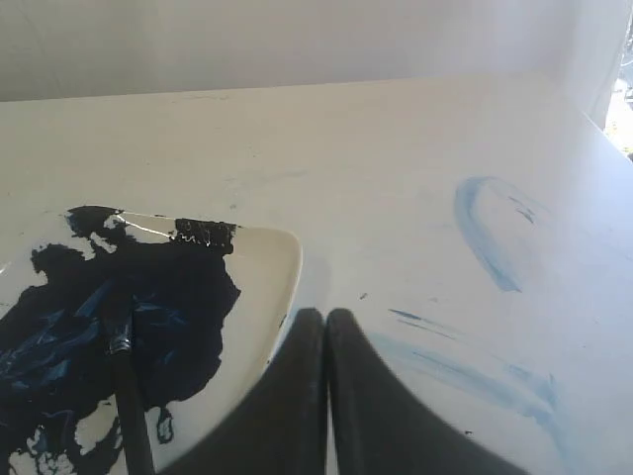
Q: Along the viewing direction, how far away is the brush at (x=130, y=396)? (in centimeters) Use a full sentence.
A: Seen from the camera, the brush at (x=130, y=396) lies at a depth of 28.9 cm.
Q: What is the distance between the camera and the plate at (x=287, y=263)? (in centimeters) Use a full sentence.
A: The camera sees the plate at (x=287, y=263) at a depth of 35.4 cm.
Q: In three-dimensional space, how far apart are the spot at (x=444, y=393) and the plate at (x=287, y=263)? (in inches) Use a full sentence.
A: The straight-line distance between the spot at (x=444, y=393) and the plate at (x=287, y=263) is 5.4 in.
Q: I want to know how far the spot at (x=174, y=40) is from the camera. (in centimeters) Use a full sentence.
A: In this image, the depth of the spot at (x=174, y=40) is roughly 75.6 cm.
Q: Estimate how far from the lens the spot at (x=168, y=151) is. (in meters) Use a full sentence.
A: The z-distance from the camera to the spot at (x=168, y=151) is 0.566 m.
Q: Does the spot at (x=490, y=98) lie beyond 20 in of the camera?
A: yes
